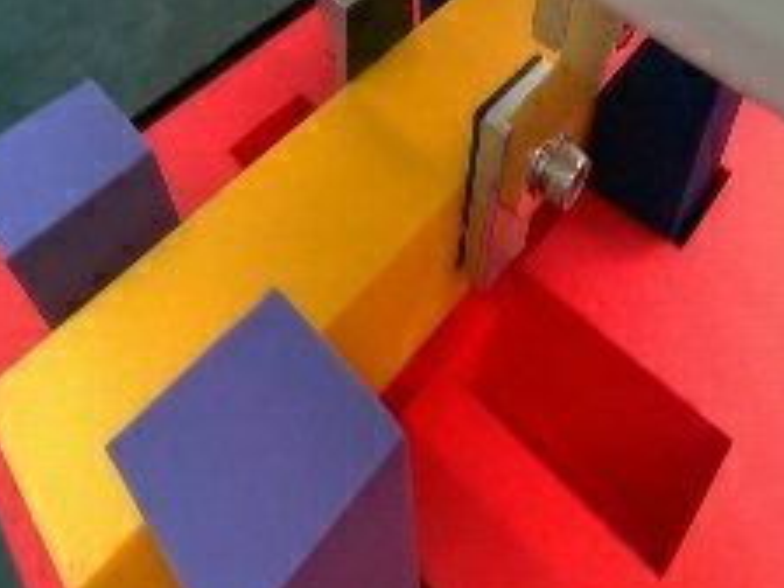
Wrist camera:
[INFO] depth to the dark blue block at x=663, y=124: 0.143 m
